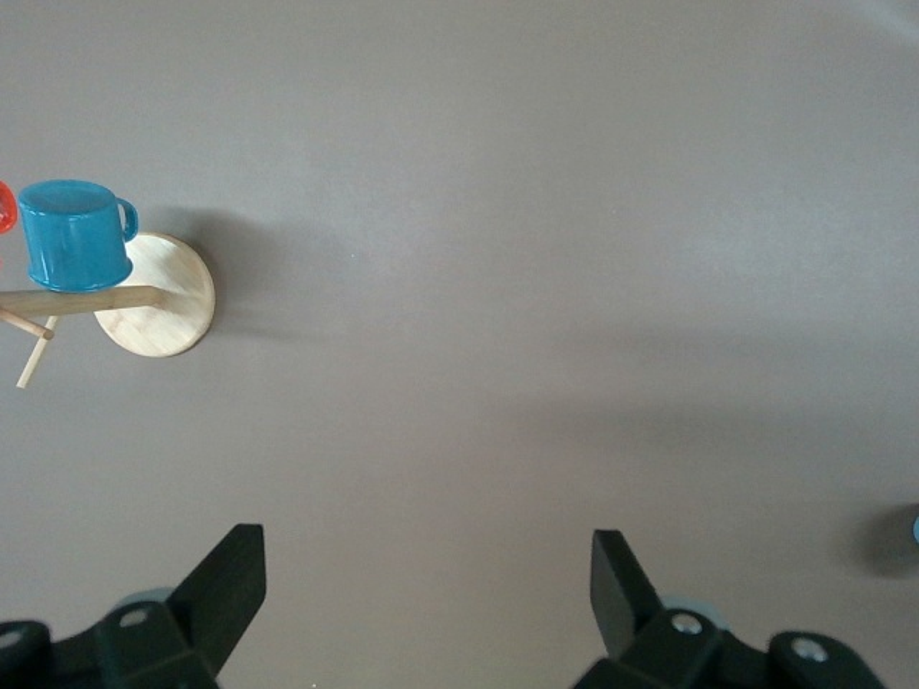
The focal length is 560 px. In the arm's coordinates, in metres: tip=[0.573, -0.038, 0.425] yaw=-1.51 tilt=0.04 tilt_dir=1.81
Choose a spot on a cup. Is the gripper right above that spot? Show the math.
Cup: pixel (75, 230)
Spot straight below the gripper: (469, 371)
Error right in the picture: about -0.298 m
Error up in the picture: about 0.136 m
Picture right, in the arm's axes = (cos(yaw), sin(yaw)) = (cos(-1.51), sin(-1.51)) = (0.061, -0.998)
Picture up, in the arm's axes = (-sin(yaw), cos(yaw)) = (0.998, 0.061)
Move = error right * picture right + error up * picture up = -0.298 * (0.061, -0.998) + 0.136 * (0.998, 0.061) = (0.118, 0.306) m
Target = tip + move = (0.573, -0.038) + (0.118, 0.306) = (0.691, 0.268) m
Distance to move = sqrt(0.118^2 + 0.306^2) = 0.328 m
Lined up (within 0.02 m)? 0.328 >= 0.02, so no
